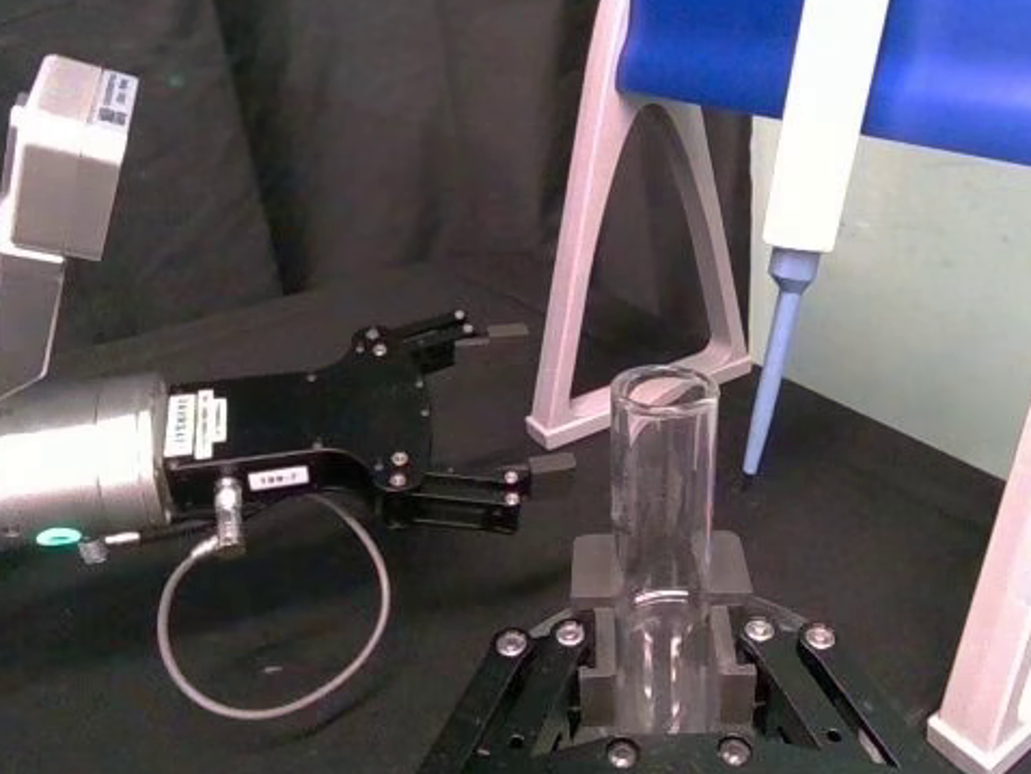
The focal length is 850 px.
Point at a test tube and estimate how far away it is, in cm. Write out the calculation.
Position in the image: (676, 542)
Edge pixels: (617, 549), (708, 549)
Apparent size = 708 - 617 = 91 px
Physical size ~ 1.5 cm
Distance from the camera = focal length * physical size / apparent size = 850 * 1.5 / 91 = 14.0 cm
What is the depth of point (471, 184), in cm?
80.6
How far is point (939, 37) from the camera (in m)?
0.302
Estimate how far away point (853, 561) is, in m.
0.420
